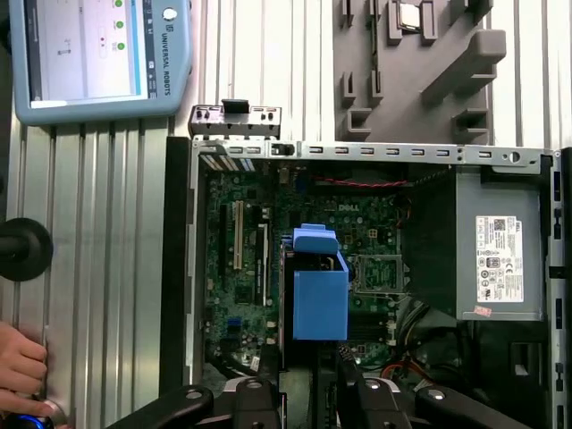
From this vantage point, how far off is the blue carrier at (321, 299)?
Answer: around 12.7cm
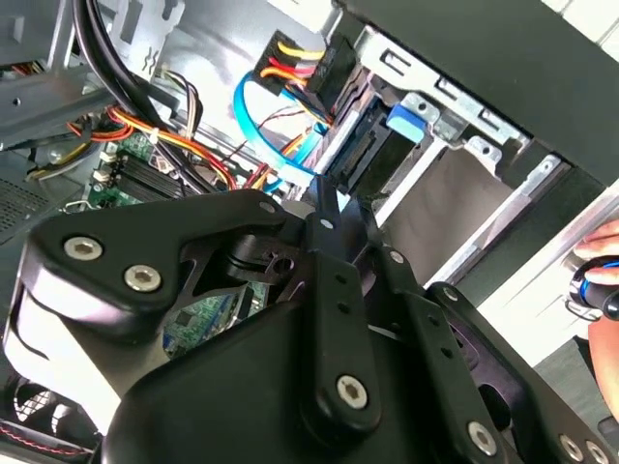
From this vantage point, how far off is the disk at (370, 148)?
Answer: around 17.8cm
